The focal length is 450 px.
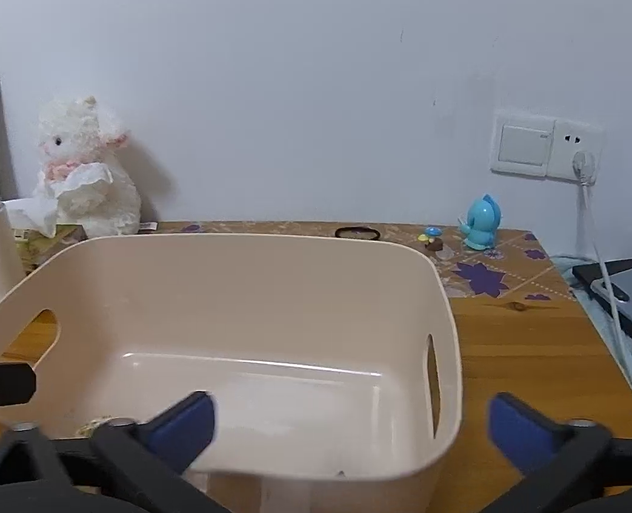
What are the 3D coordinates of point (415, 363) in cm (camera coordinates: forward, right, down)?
(32.0, 7.3, 7.9)

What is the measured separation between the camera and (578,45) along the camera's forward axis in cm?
50.9

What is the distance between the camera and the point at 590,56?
0.512 meters

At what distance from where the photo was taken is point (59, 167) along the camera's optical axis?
21.31 inches

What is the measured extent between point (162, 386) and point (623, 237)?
28.03 inches

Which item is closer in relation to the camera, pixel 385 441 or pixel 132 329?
pixel 385 441

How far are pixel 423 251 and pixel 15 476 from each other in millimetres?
548

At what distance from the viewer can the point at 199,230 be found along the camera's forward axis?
0.661 meters

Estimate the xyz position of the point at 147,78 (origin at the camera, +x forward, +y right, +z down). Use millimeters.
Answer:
(595, -249, -263)

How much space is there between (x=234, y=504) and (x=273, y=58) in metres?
0.551

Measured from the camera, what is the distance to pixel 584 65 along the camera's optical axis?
1.706 ft

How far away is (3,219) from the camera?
0.411m

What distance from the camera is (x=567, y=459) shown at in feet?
0.226

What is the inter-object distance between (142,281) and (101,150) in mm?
294

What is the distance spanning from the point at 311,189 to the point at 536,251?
0.335 m

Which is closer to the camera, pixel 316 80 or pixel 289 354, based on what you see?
pixel 289 354

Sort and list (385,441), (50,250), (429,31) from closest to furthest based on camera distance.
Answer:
(385,441) < (50,250) < (429,31)

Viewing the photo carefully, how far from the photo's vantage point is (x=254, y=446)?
0.307 meters

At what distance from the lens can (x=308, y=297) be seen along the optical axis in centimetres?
35.3

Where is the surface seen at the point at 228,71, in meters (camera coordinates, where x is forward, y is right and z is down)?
(0.584, -0.125, -0.258)

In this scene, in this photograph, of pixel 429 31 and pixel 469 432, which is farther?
pixel 429 31

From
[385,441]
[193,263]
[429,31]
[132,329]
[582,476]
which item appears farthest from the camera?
[429,31]

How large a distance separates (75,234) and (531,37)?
2.160ft
